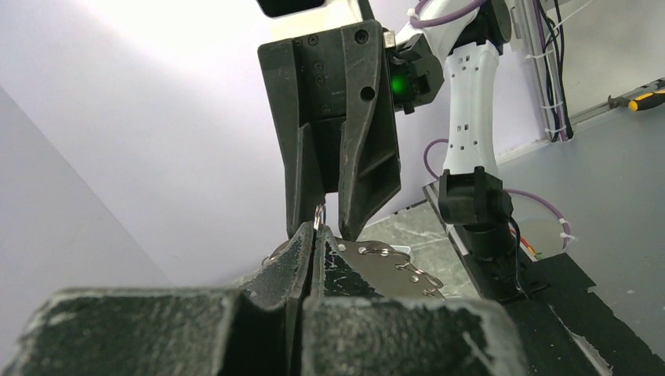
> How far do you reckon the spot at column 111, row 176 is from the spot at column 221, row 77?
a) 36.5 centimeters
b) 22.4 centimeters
a
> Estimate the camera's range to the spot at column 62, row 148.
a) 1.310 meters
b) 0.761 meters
b
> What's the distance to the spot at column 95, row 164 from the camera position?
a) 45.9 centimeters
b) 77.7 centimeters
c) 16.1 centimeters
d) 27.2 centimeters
b
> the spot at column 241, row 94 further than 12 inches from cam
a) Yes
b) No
a
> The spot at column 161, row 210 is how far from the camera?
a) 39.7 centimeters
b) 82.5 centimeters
b
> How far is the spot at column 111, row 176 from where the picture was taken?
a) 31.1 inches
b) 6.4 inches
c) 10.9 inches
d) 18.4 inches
a
